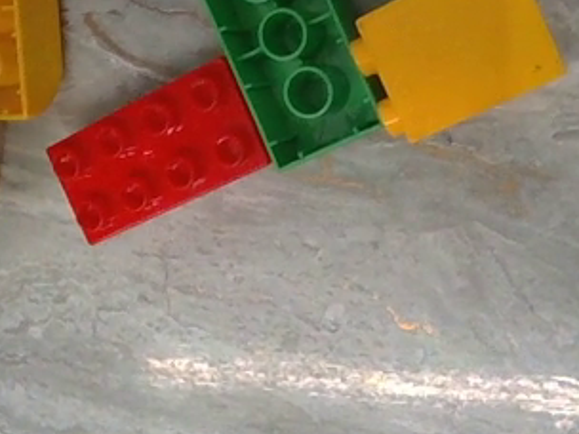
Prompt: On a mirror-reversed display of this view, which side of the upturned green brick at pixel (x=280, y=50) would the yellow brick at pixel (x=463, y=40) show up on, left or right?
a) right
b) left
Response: b) left

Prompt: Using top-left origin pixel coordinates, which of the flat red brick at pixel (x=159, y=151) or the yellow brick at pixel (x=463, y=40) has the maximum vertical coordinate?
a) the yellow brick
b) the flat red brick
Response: b) the flat red brick

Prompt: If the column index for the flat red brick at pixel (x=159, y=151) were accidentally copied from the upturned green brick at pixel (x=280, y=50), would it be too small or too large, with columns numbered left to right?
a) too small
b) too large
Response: b) too large

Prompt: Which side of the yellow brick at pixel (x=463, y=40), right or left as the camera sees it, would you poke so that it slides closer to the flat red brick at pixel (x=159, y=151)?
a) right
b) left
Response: a) right

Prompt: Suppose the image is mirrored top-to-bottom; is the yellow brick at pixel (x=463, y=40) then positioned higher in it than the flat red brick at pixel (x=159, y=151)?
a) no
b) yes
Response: a) no

